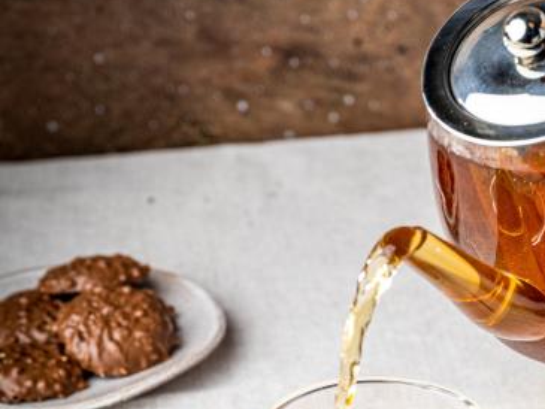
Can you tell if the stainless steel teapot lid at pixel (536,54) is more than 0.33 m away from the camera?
yes

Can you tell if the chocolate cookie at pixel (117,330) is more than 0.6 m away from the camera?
yes

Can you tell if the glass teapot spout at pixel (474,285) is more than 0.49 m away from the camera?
yes

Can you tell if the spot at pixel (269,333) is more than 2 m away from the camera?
no

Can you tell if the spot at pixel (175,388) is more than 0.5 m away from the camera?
yes

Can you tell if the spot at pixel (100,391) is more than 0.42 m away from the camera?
yes

